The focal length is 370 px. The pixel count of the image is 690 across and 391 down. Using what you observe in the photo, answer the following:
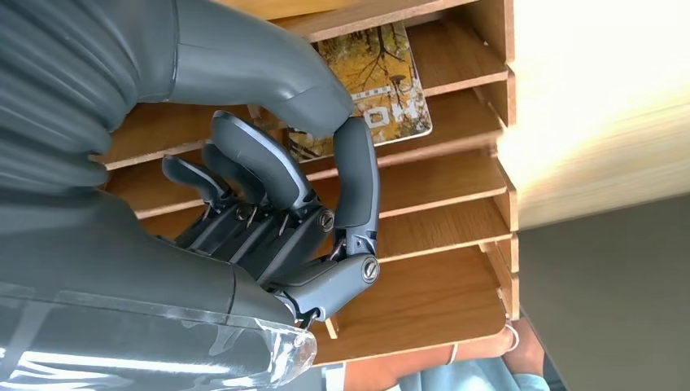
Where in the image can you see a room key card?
(386, 77)

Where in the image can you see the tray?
(443,183)

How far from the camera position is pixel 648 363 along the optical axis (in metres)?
0.22

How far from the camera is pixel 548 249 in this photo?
0.29 m

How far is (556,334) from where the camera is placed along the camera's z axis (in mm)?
245

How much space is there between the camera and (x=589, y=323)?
244mm
